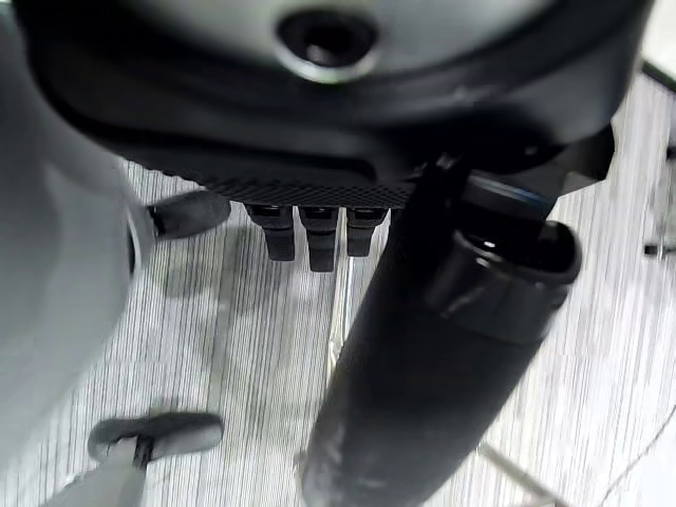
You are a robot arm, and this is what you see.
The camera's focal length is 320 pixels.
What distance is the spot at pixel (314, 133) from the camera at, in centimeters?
5.5 cm.
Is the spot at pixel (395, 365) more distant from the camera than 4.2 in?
No.
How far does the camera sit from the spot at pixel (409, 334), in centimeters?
5.9 cm.
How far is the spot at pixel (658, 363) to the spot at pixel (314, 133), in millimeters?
1222 mm.
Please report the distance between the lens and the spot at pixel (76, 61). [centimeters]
4.5 cm.
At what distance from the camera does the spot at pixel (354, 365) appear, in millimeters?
70 mm.
